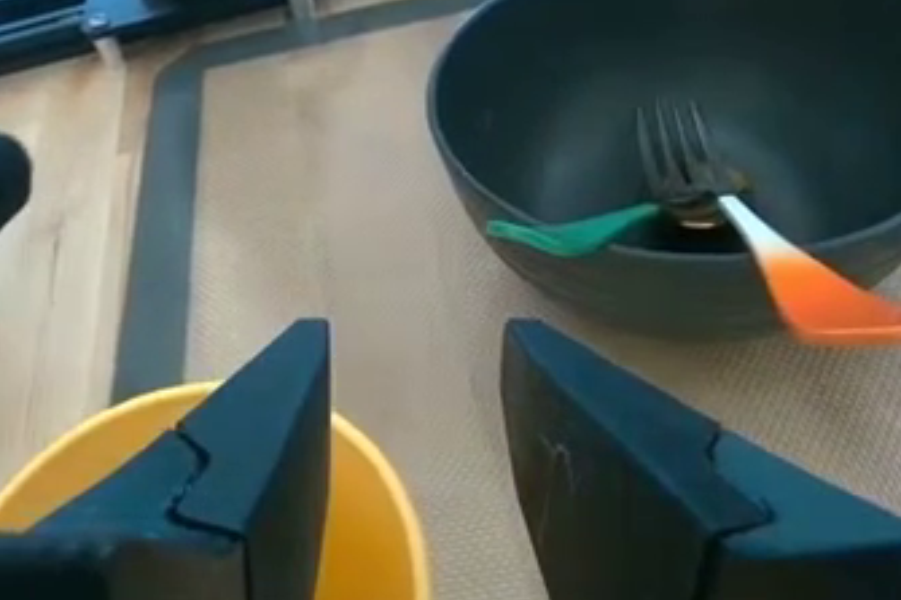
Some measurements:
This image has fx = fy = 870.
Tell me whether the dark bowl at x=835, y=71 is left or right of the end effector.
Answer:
right
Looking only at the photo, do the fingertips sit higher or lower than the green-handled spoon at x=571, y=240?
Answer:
Lower.
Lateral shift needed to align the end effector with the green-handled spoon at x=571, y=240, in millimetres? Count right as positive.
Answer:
44
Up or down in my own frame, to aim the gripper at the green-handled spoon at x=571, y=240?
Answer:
down
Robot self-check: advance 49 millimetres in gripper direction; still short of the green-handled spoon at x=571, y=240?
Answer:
Yes.
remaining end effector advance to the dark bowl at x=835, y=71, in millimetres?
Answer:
181
